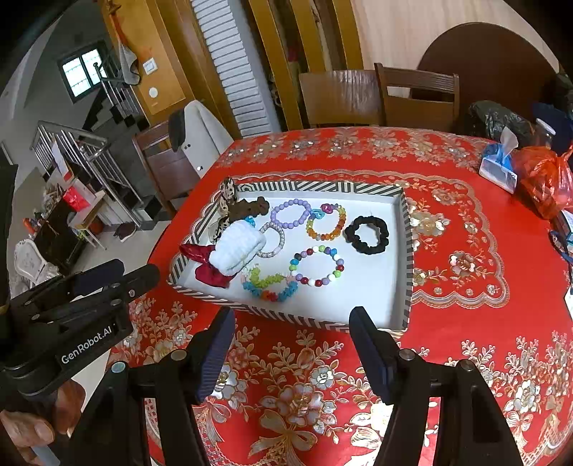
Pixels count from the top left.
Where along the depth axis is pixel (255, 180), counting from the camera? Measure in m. The depth is 0.469m.
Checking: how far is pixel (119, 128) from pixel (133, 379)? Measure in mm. Somewhere around 3693mm.
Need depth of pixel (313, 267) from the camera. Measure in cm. It's about 29.9cm away.
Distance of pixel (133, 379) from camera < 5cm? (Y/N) N.
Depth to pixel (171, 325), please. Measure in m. Estimated at 0.294m.
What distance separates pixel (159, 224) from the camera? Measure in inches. It's about 72.9in away.
